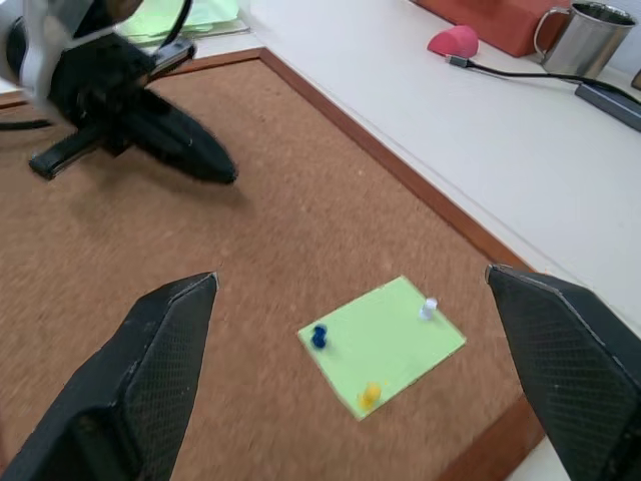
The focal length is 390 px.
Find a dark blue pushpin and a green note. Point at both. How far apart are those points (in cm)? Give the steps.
Dark blue pushpin: at (318, 341), depth ≈ 19.2 cm
Green note: at (382, 343), depth ≈ 20.0 cm
Difference in the image plane ≈ 3.3 cm
Depth difference = 20.0 - 19.2 = 0.8 cm
Straight-line distance = √(difference in the image plane² + depth difference²) = √(3.3² + 0.8²) = 3.4 cm
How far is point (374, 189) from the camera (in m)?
0.28
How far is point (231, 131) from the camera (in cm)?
30.4
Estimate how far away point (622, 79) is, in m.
0.53
